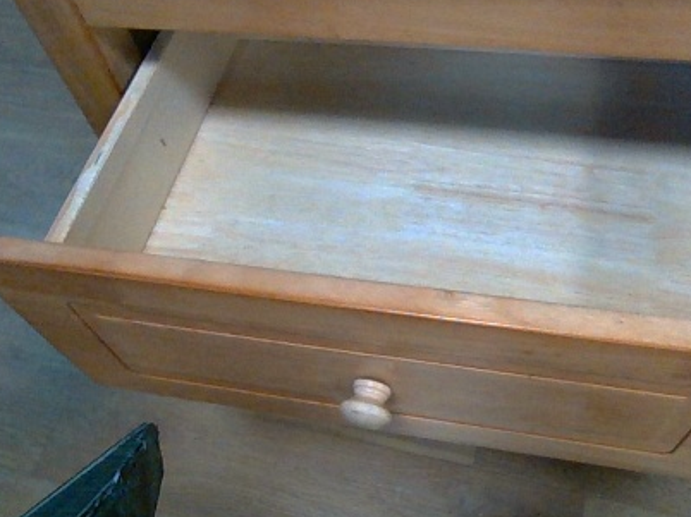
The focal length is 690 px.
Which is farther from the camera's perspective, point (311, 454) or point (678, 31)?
point (311, 454)

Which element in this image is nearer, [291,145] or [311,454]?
[291,145]

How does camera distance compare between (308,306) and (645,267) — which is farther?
(645,267)

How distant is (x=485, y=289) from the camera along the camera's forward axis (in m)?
0.39

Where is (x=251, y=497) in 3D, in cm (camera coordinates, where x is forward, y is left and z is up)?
(63.9, 8.8, -22.6)

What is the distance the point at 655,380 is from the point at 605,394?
0.080 feet

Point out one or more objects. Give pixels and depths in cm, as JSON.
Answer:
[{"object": "drawer", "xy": [409, 212], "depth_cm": 42.7}]

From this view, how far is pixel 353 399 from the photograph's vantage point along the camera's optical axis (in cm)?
32.0

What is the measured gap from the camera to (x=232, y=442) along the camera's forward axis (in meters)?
0.67

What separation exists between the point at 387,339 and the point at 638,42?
0.591 ft

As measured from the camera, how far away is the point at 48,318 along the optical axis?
0.35m

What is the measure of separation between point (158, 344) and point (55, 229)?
0.267ft

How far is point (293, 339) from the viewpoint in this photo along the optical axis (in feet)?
1.00

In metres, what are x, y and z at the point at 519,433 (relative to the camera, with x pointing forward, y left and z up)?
(0.342, -0.089, -0.089)

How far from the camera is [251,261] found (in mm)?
417

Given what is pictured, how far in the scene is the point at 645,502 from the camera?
23.11 inches

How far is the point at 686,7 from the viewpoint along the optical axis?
0.961 ft

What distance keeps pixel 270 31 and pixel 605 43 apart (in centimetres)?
16.6
